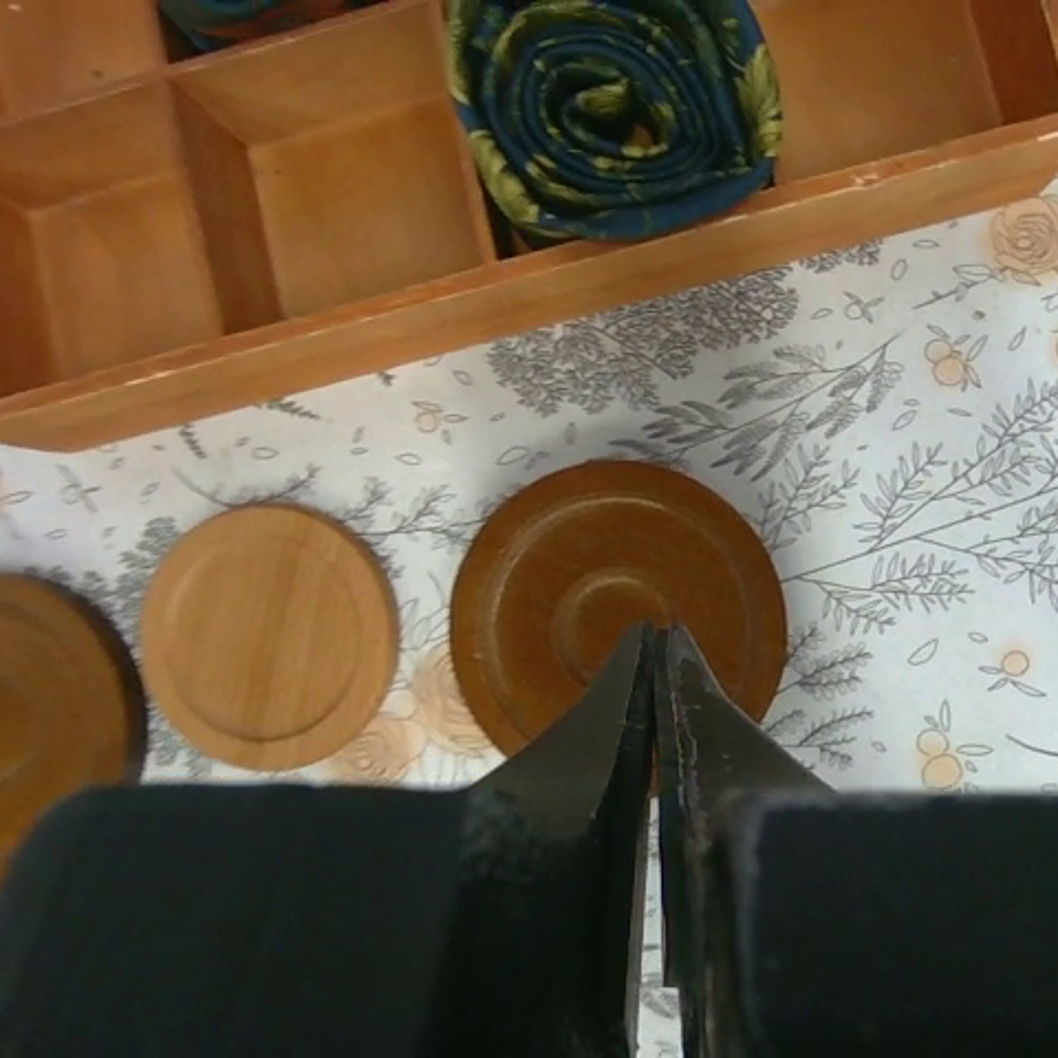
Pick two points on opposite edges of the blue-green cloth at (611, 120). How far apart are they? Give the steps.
Actual size ≈ 8.5 cm
Edge pixels: (461, 120), (781, 120)
Size in the image = 781 − 461 = 320 px
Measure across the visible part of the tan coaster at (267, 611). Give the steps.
Actual size ≈ 9.0 cm
Edge pixels: (142, 638), (397, 638)
Size in the image = 397 − 142 = 255 px
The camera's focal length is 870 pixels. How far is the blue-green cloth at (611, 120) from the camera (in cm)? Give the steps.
Distance = focal length × actual size / size in the image = 870 × 8.5 / 320 = 23.1 cm
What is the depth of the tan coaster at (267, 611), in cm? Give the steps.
Distance = focal length × actual size / size in the image = 870 × 9.0 / 255 = 30.7 cm
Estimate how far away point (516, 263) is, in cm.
24.3
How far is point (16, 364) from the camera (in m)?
0.279
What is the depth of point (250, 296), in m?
0.275
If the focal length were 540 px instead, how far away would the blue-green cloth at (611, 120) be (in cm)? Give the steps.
Distance = focal length × actual size / size in the image = 540 × 8.5 / 320 = 14.3 cm
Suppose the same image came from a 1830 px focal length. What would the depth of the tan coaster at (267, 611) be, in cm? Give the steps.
Distance = focal length × actual size / size in the image = 1830 × 9.0 / 255 = 64.6 cm
